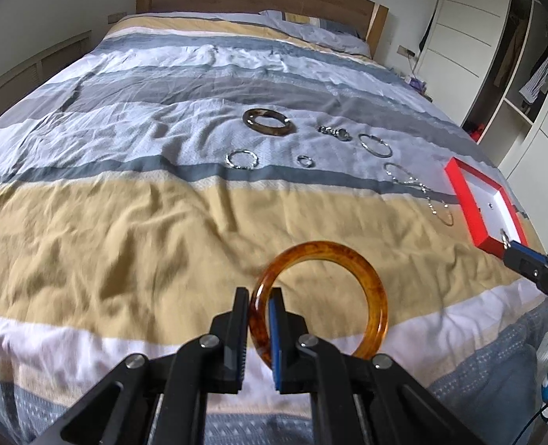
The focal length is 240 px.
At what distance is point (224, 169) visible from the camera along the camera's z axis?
267mm

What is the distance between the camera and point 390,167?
0.356 m

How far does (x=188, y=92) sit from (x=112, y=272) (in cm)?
36.8

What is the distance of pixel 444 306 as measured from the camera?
218 mm

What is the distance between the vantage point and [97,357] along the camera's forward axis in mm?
119

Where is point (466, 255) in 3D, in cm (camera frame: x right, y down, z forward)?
(27.9, 4.4, 26.3)

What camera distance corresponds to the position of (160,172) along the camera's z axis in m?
0.231

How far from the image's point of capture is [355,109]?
19.14 inches

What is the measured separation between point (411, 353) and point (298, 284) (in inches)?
4.86

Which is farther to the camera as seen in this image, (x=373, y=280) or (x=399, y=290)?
(x=399, y=290)

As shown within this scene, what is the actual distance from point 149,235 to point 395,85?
1183 millimetres

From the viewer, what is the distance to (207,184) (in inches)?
9.65

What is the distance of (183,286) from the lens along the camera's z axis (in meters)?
0.175

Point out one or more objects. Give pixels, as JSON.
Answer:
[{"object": "amber bangle", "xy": [341, 253]}]

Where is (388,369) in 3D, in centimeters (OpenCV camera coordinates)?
(3.6, 4.4, 5.8)

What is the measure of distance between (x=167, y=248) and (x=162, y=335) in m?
0.071

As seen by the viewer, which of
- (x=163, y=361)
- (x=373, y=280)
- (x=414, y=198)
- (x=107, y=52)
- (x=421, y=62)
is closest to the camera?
(x=163, y=361)

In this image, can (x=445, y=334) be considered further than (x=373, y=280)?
Yes
